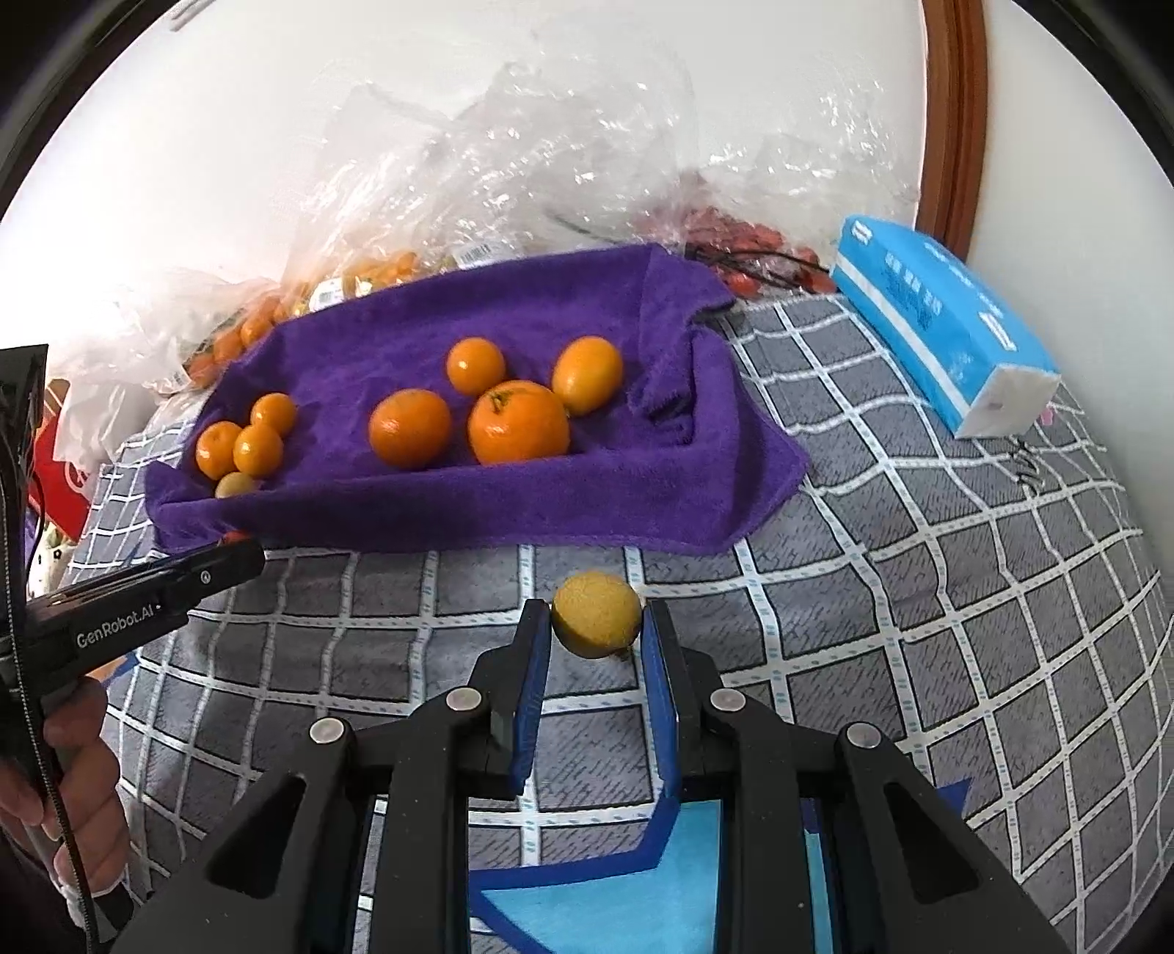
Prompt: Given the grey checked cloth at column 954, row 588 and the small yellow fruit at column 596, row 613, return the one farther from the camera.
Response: I think the grey checked cloth.

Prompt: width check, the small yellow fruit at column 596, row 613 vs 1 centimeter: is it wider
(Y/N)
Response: Y.

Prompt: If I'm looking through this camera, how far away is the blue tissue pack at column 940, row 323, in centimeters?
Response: 17.2 centimeters, roughly.

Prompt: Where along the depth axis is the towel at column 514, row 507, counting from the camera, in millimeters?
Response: It's roughly 168 millimeters from the lens.

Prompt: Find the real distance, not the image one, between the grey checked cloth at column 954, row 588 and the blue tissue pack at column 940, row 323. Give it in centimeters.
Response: I'd say 13.7 centimeters.

